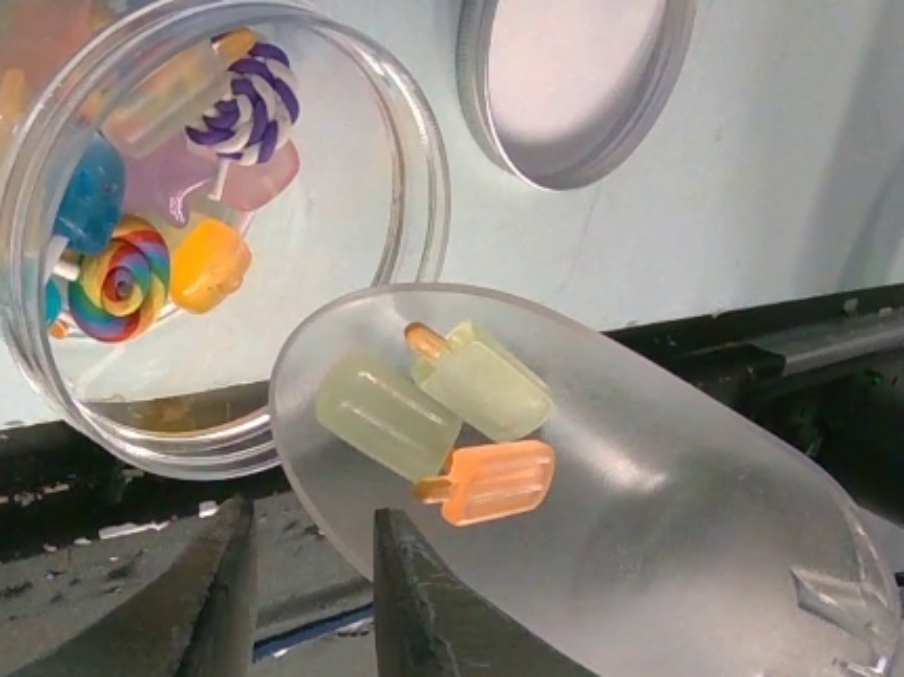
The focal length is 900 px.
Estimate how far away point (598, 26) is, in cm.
25.9
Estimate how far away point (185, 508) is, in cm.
25.0
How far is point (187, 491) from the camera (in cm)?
25.1
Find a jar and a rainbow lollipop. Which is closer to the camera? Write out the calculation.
Jar: pixel (78, 84), depth ~ 12.8 cm
Rainbow lollipop: pixel (122, 284), depth ~ 19.0 cm
Comparison: 12.8 < 19.0
Closer: jar
